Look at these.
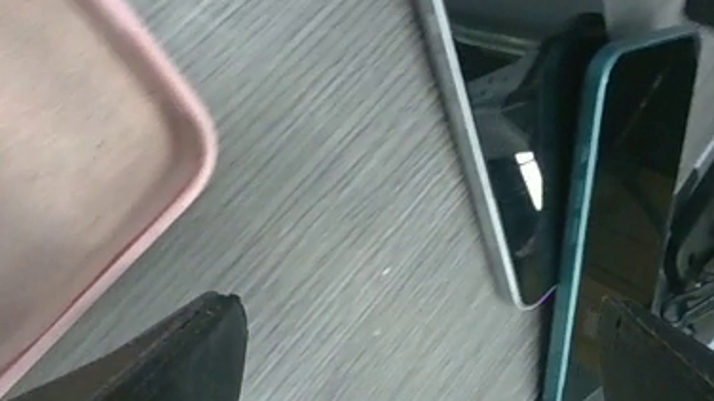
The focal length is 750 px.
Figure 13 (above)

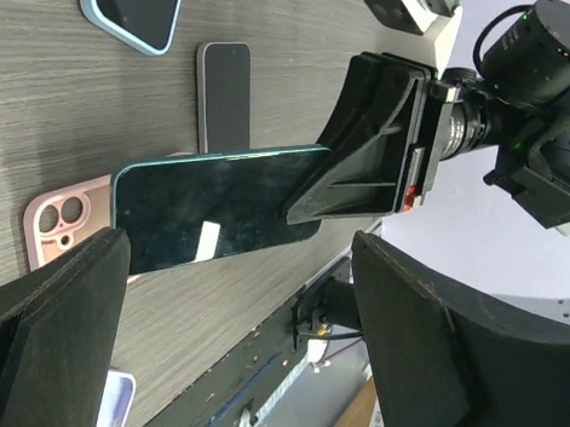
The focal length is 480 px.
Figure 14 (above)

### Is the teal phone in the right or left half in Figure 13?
right

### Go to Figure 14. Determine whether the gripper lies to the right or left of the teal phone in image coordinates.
right

